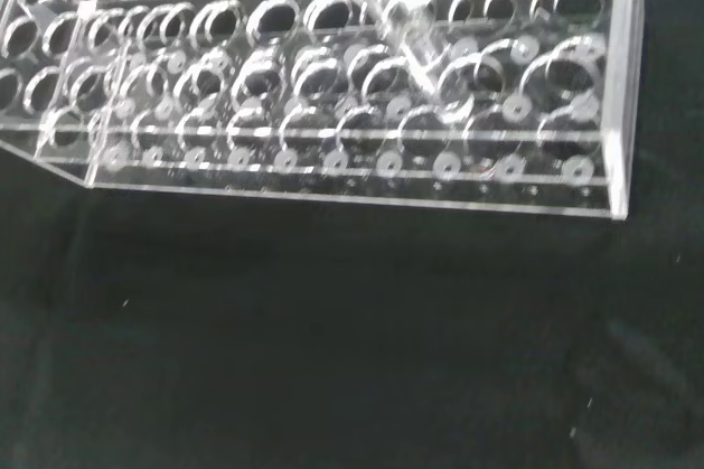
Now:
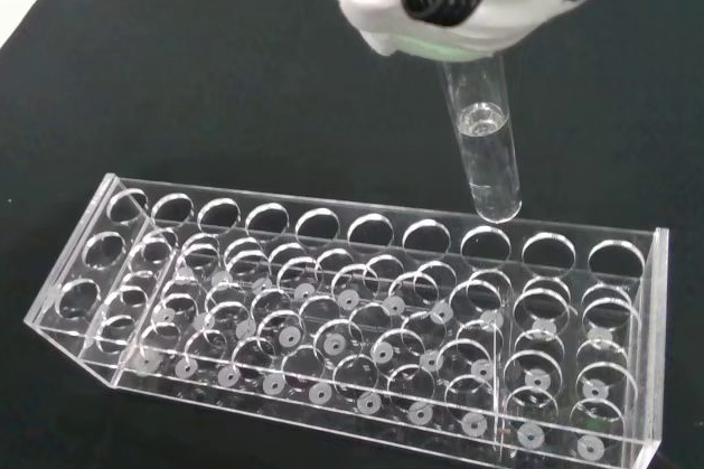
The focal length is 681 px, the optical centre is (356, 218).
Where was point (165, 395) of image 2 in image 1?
[141, 186]
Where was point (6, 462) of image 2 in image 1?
[7, 269]
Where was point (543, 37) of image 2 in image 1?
out of view
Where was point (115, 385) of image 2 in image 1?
[91, 183]
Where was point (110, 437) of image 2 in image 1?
[94, 231]
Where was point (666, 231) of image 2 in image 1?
out of view
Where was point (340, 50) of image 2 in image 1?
out of view
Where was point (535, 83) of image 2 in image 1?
out of view
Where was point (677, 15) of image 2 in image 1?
out of view
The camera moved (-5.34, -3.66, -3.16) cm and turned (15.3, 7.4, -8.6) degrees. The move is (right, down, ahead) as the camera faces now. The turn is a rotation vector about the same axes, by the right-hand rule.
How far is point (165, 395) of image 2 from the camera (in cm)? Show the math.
Same point in image 1: (141, 186)
Lens distortion: small
With the camera's turn undone = (141, 186) rotated by (-15.3, -7.4, 8.6) degrees = (28, 331)
Shift in x = 28 - 165 = -137 px
Pixels from centre = 28 - 356 = -328 px
Depth = (focal length × move right - pixels from centre × move ahead) / shift = (681 × (-5.34) - (-328) × (-3.16)) / (-137) = (-3636.54 - 1036.48) / (-137) = -4673.02 / (-137) = 34.1 cm
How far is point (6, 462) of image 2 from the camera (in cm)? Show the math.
Same point in image 1: (7, 269)
Lens distortion: small
With the camera's turn undone = (7, 269) rotated by (-15.3, -7.4, 8.6) degrees = (-153, 403)
Shift in x = -153 - 6 = -159 px
Pixels from centre = -153 - 356 = -509 px
Depth = (focal length × move right - pixels from centre × move ahead) / shift = (681 × (-5.34) - (-509) × (-3.16)) / (-159) = (-3636.54 - 1608.44) / (-159) = -5244.98 / (-159) = 33.0 cm
